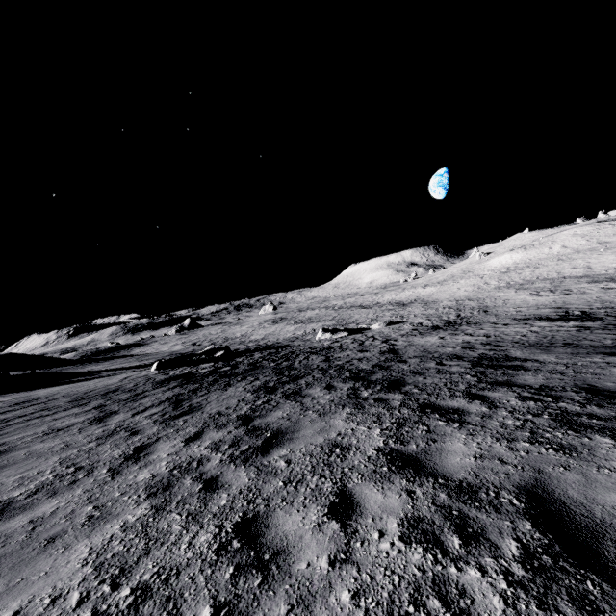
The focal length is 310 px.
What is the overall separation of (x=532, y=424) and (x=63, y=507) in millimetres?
6771

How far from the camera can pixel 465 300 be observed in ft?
144

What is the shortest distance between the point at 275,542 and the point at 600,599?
2.43 m

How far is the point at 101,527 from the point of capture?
12.0 feet

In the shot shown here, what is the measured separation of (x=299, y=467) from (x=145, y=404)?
318 inches

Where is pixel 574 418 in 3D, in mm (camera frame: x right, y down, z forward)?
(3885, 1609, 4496)

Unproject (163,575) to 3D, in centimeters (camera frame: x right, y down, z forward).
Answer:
(-131, 241, 278)

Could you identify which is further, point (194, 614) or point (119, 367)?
point (119, 367)

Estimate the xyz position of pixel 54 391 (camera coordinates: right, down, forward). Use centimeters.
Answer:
(-1442, 473, 1752)

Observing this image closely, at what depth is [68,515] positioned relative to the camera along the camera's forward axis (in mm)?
4059

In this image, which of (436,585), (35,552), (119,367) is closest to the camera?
(436,585)

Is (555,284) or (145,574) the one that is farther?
(555,284)

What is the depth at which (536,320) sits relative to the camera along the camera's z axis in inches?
881

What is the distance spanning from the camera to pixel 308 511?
133 inches

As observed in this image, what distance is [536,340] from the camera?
13148mm

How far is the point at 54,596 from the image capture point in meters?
2.72

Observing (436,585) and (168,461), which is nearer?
(436,585)

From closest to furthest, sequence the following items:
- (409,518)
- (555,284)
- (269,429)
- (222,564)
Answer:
1. (222,564)
2. (409,518)
3. (269,429)
4. (555,284)

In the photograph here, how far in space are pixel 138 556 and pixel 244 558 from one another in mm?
1155

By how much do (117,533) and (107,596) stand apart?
982 millimetres

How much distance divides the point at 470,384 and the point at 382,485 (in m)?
4.65

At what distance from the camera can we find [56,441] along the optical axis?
7590 millimetres

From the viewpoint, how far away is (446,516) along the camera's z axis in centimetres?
293
